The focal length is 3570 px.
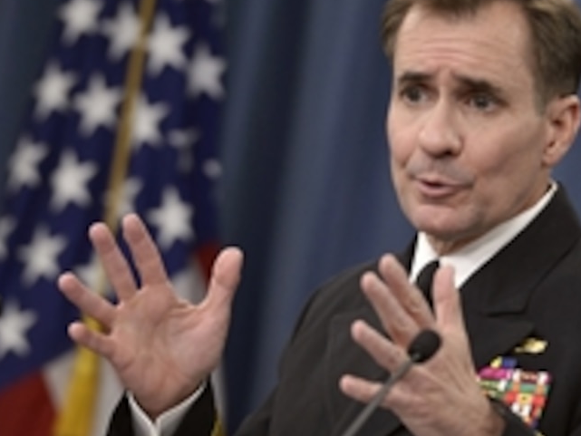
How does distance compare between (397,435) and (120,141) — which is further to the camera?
(120,141)

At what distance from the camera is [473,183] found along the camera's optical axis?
4.98 meters

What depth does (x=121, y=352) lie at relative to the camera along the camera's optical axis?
452 cm

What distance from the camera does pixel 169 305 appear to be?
4.59 m

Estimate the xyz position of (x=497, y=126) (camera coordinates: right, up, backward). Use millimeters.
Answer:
(289, 128, -4991)

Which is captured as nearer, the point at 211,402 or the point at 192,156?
the point at 211,402

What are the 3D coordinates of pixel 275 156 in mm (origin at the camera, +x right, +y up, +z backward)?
(-39, 155, -8995)

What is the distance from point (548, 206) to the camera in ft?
16.8

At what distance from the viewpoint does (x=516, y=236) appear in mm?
5075

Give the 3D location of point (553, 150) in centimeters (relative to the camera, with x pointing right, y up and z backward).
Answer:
(38, 10, -520)

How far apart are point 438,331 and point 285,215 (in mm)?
4907

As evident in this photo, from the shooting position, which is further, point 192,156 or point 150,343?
point 192,156

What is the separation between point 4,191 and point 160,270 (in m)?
4.88

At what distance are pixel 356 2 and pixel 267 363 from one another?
0.91 meters

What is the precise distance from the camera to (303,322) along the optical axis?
225 inches

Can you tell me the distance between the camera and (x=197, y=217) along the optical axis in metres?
8.67

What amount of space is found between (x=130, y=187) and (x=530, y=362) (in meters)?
4.02

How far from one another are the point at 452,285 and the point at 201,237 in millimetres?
4695

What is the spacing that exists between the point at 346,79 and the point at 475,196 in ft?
12.0

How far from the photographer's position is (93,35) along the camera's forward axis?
887 cm

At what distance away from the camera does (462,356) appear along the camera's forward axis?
392 cm
